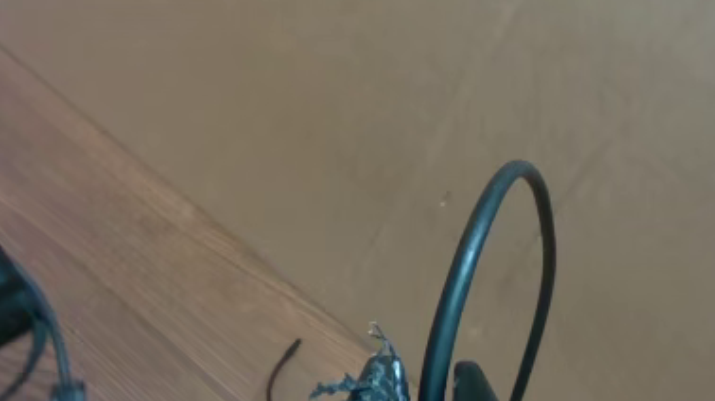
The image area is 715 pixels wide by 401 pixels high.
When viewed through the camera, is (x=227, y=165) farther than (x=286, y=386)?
Yes

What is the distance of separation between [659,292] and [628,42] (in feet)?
0.751

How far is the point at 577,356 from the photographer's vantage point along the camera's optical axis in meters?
0.604

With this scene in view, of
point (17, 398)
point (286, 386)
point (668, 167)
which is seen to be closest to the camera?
point (668, 167)

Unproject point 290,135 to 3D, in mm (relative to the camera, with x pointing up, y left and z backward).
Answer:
(76, 75, -721)

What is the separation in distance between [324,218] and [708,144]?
1.383 ft

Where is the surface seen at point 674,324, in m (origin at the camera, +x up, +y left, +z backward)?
(-0.115, -0.291, -0.537)

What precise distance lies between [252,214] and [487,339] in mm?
329

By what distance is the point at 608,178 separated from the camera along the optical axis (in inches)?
20.85

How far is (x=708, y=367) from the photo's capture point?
53.2 centimetres

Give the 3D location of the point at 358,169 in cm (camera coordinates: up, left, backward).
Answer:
(3.5, -0.3, -68.3)

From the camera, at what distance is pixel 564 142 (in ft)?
1.780

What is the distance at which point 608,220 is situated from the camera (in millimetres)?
542

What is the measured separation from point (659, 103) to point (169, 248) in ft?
1.872

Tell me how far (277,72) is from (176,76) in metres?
0.161

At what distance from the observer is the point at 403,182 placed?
65.5 cm

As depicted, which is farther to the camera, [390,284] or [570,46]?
[390,284]

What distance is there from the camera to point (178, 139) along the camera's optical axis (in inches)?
32.54

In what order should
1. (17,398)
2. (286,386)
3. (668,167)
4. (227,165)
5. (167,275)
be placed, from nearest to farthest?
(668,167) → (17,398) → (286,386) → (167,275) → (227,165)

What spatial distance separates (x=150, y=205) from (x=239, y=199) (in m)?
0.115

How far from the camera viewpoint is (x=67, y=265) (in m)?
0.706

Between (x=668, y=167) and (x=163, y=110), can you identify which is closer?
(x=668, y=167)

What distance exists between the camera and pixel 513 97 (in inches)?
21.94
